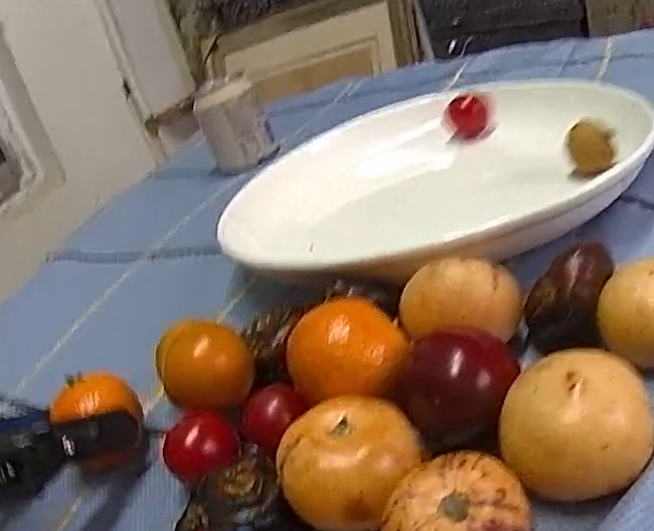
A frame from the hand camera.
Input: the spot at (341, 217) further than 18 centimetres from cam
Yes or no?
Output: yes
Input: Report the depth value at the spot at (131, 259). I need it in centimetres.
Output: Looks like 50.7 centimetres.
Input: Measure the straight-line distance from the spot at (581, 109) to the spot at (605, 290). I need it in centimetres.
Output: My estimate is 21.4 centimetres.
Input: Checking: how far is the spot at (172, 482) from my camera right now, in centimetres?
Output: Looks like 24.5 centimetres.
